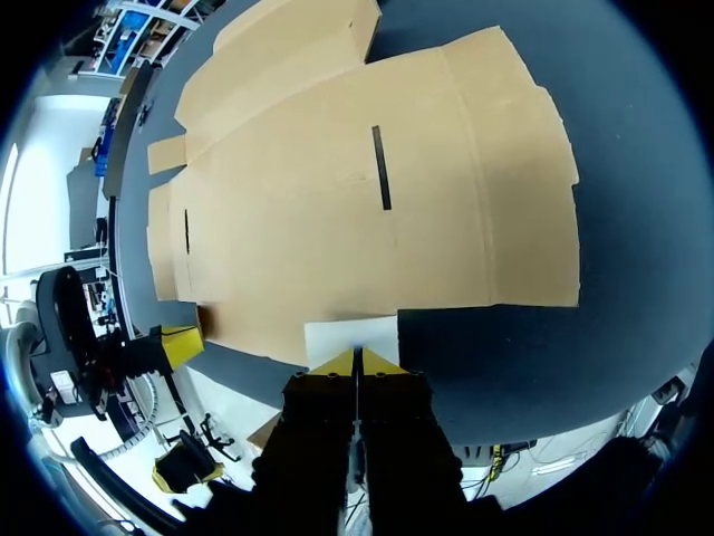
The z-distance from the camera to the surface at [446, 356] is 0.103 meters.
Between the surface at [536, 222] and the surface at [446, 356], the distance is 0.075 meters.
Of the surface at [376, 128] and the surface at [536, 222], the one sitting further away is the surface at [376, 128].
